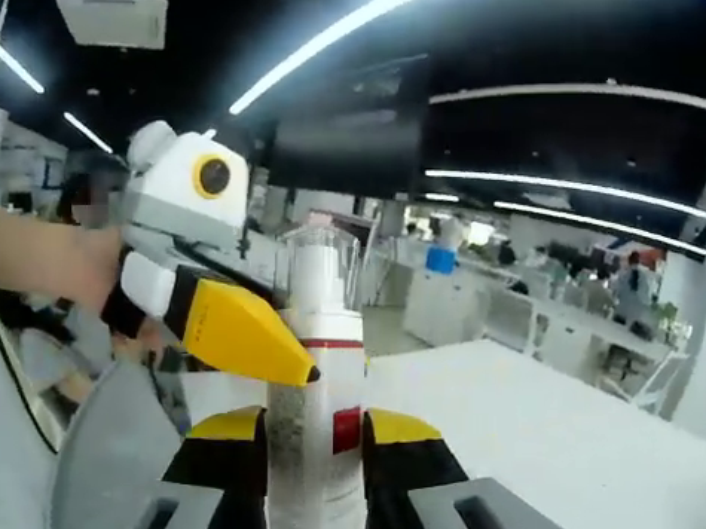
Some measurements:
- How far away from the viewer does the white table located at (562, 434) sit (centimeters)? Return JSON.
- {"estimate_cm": 56}
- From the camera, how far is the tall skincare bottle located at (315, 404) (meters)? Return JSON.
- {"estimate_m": 0.09}
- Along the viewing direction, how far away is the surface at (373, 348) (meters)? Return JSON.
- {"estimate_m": 2.83}
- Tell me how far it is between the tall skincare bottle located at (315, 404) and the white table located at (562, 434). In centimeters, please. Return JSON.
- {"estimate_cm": 79}
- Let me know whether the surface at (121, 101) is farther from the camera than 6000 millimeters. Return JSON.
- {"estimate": false}
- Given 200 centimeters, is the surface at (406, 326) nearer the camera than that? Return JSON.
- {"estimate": false}
